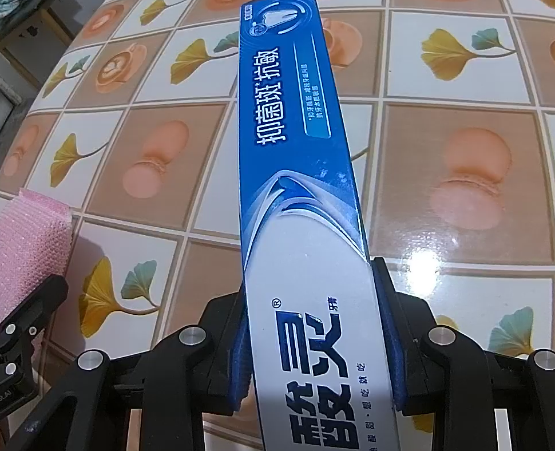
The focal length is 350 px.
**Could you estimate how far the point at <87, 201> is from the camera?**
Roughly 23.6 centimetres.

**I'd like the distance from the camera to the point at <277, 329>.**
Roughly 8.7 centimetres.

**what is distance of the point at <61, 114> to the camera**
Roughly 29.2 centimetres.

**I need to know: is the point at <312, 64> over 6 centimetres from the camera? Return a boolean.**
True

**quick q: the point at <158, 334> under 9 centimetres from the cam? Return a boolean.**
False

